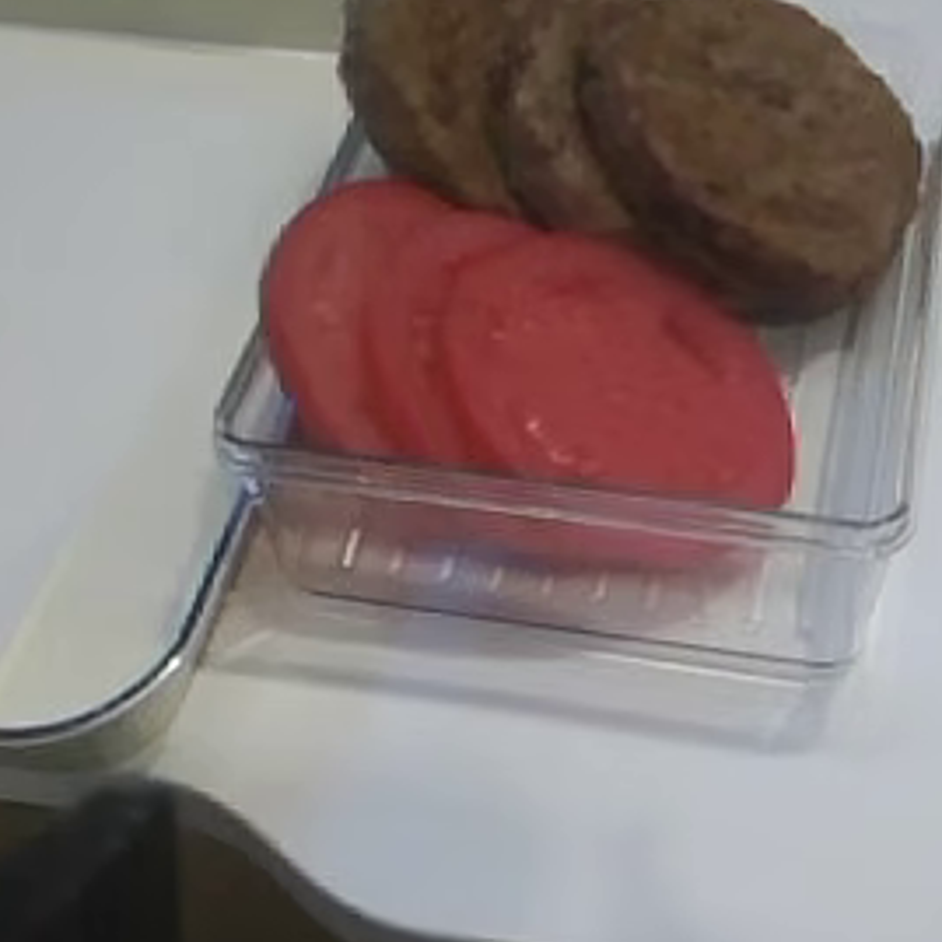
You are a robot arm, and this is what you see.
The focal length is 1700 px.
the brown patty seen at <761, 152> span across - 83 mm
